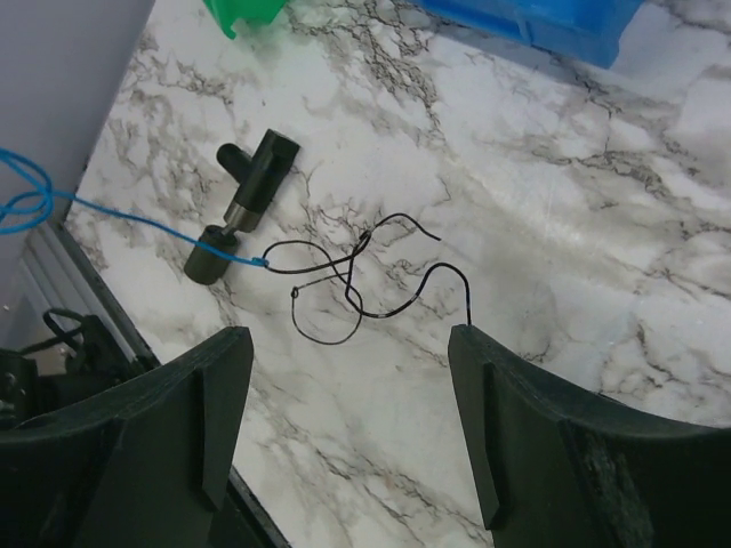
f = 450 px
gripper pushed 8 inches where it points... still short of the blue bin at (583, 29)? Answer: no
The gripper needs to line up with the blue bin at (583, 29); what side-to-side move does that take? In inches, please. No need to be exact. Answer: Around 4 inches to the right.
